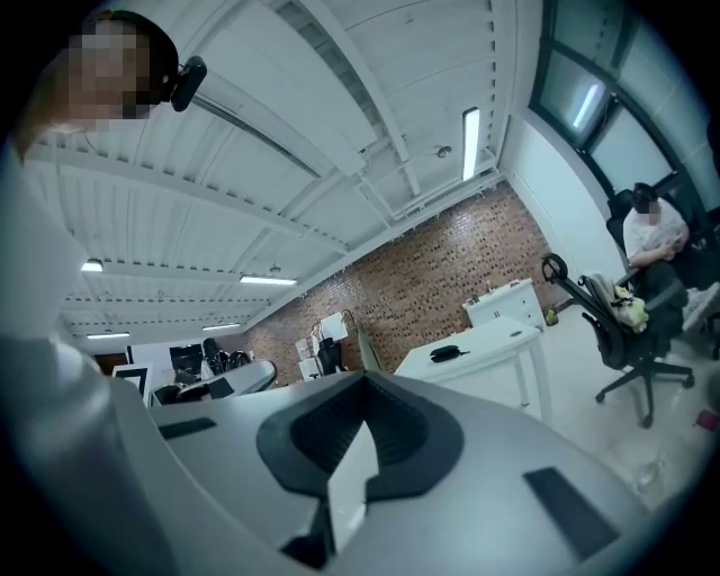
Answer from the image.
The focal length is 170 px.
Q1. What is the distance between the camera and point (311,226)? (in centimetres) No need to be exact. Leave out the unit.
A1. 258

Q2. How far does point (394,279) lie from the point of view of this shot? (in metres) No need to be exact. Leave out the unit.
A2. 3.01

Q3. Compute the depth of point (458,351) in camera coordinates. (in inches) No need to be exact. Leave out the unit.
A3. 30

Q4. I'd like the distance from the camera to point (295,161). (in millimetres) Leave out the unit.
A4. 1238

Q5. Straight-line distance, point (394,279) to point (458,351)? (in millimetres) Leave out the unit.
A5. 2290

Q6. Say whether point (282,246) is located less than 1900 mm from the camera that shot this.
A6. no

